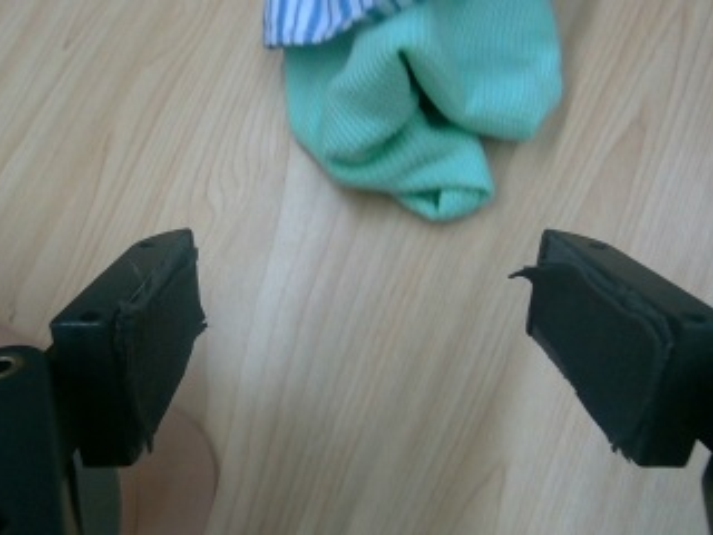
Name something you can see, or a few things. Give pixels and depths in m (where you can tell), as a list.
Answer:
- green sock [426,112]: 0.182 m
- striped sock [315,14]

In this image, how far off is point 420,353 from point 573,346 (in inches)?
3.89

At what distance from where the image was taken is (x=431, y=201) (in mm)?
194

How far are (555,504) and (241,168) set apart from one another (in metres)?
0.186

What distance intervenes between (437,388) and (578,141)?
11.5cm

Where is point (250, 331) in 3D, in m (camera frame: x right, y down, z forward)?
(-0.045, 0.027, 0.204)

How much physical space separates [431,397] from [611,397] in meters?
0.106

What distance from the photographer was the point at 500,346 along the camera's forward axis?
18.4 cm

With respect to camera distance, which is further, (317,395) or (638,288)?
(317,395)

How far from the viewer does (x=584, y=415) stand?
0.173 m

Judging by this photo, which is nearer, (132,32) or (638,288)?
(638,288)

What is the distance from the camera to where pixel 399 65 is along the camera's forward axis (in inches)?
6.38

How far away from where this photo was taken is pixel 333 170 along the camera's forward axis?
190mm

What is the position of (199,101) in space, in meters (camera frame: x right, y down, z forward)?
(-0.081, -0.085, 0.244)

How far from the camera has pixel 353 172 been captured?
7.43 inches

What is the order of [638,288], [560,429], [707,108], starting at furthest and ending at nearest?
[707,108] → [560,429] → [638,288]

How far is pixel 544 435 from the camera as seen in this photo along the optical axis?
0.174 m

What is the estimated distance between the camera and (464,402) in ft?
0.594
